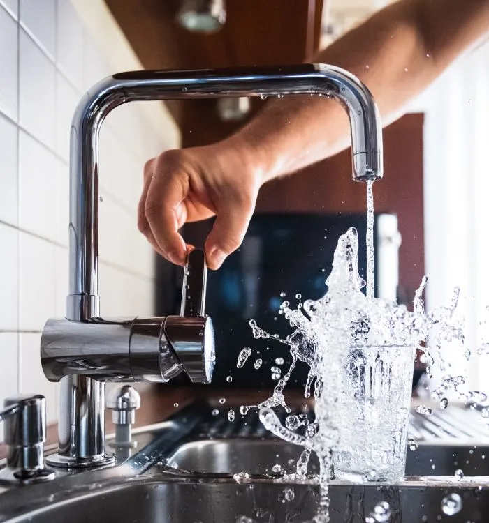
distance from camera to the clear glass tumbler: 80cm
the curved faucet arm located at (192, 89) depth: 78cm
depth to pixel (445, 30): 113cm
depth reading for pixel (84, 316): 76cm
